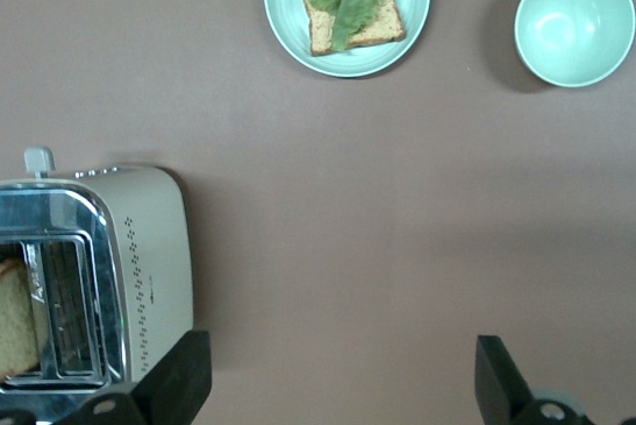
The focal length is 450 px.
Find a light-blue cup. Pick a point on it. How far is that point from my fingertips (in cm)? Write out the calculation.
Where the fingertips would meet: pixel (344, 359), depth ≈ 16.4 cm
Light-blue cup: pixel (573, 27), depth ≈ 54.6 cm
Forward = object depth − fingertip depth = 54.6 − 16.4 = 38.2 cm
Right of the fingertips ≈ 25.6 cm
Down from the fingertips ≈ -25.9 cm
Total distance = √(forward² + right² + down²) = √(38.2² + 25.6² + (-25.9)²) = 52.8 cm
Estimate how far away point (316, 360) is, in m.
0.627
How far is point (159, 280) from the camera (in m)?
0.508
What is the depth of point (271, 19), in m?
0.540
